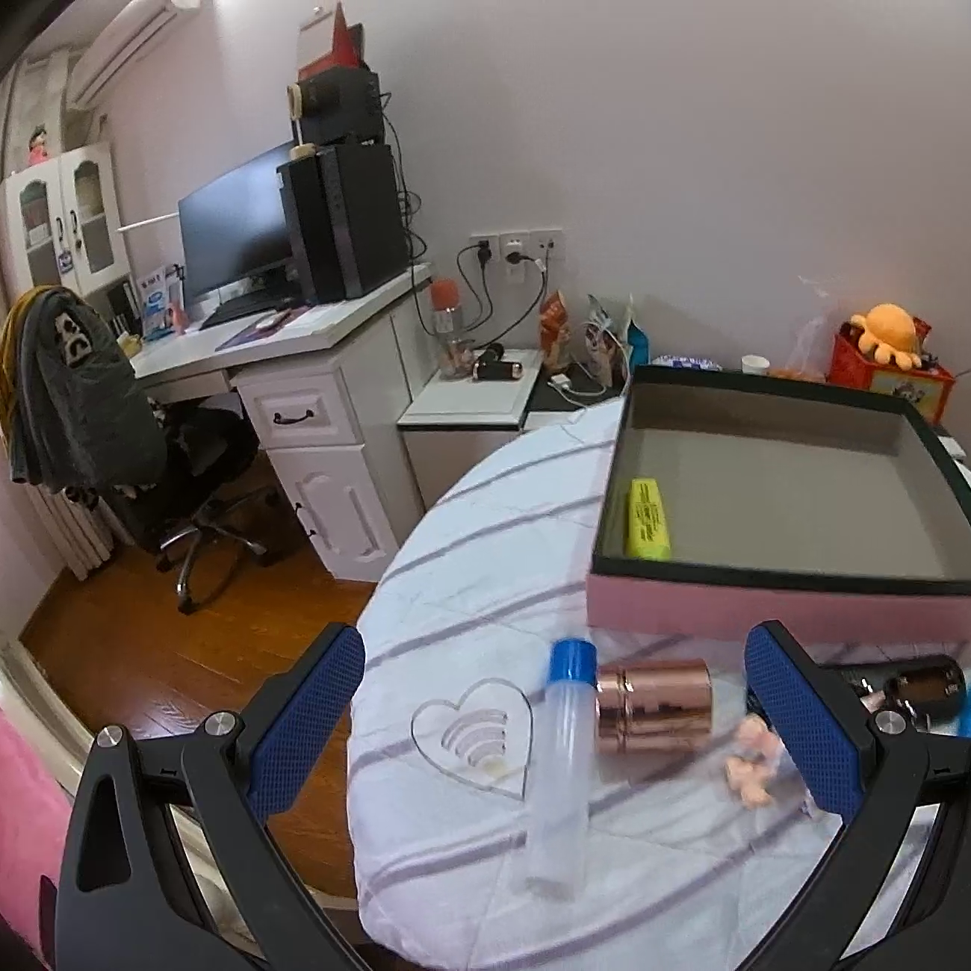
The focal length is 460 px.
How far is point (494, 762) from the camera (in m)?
0.197
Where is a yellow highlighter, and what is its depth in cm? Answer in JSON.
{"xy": [646, 514], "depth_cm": 30.9}
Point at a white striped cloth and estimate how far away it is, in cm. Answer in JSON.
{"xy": [688, 875], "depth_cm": 14.3}
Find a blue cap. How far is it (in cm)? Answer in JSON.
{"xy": [571, 659], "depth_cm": 22.4}
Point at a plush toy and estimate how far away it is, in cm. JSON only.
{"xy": [887, 329], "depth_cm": 86.9}
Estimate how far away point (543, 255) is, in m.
1.100
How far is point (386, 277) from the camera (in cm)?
98.0
